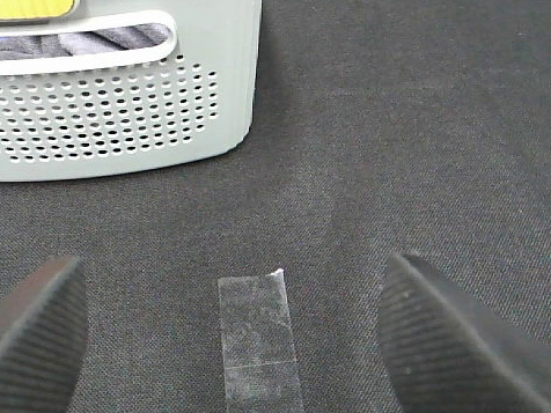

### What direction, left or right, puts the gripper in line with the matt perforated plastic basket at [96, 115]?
Looks like left.

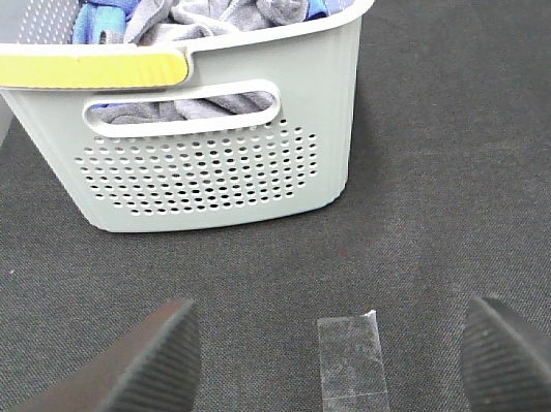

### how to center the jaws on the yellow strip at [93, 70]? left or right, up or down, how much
Go 12.9 cm to the left and 3.8 cm up.

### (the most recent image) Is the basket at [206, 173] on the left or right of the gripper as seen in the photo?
Left, that's it.

